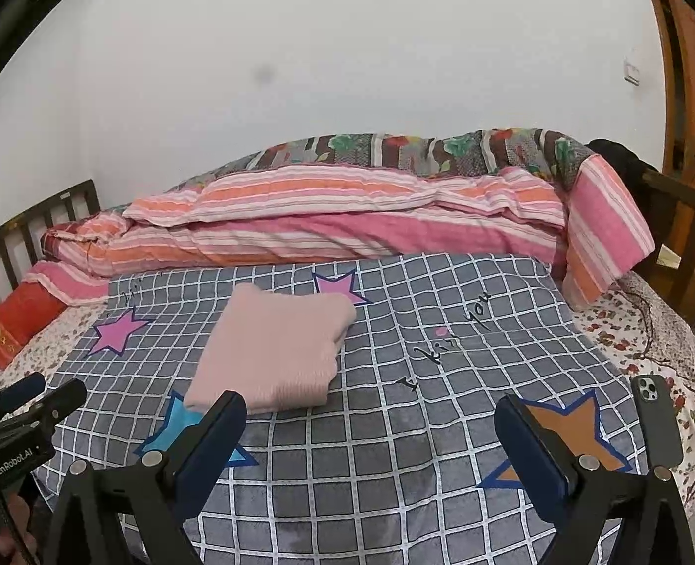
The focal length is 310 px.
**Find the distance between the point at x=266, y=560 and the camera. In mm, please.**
Roughly 189 mm

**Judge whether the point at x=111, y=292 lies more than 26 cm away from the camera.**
Yep

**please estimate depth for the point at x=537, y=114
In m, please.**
Roughly 0.622 m

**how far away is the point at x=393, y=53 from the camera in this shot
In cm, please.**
Roughly 62.0 cm

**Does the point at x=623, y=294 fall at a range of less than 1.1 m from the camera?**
Yep

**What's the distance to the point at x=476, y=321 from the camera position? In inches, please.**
Roughly 18.1 in

